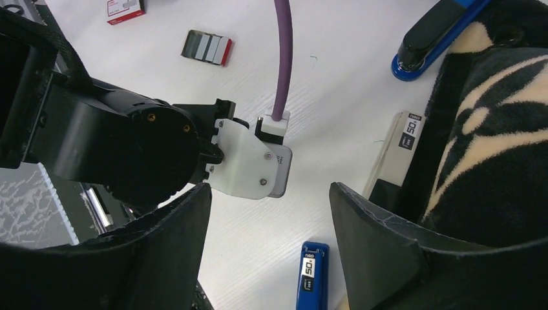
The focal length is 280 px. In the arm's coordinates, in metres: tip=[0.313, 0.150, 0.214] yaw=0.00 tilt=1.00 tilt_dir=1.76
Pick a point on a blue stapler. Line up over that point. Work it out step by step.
Blue stapler: pixel (442, 24)
Spot straight below the gripper: (316, 182)
Gap right in the picture ≈ 0.130 m
Gap up in the picture ≈ 0.154 m
Picture right, in the arm's axes = (cos(yaw), sin(yaw)) = (cos(0.00), sin(0.00)) = (1.000, 0.000)
Picture up, in the arm's axes = (-sin(yaw), cos(yaw)) = (0.000, 1.000)
Move = gap right × picture right + gap up × picture up = 0.130 × (1.000, 0.000) + 0.154 × (0.000, 1.000) = (0.130, 0.154) m
Target = tip + move = (0.313, 0.150) + (0.130, 0.154) = (0.443, 0.304) m
Length of the move = √(0.130² + 0.154²) = 0.202 m
Lined up before moving (within 0.02 m)? 0.202 ≥ 0.02, so no
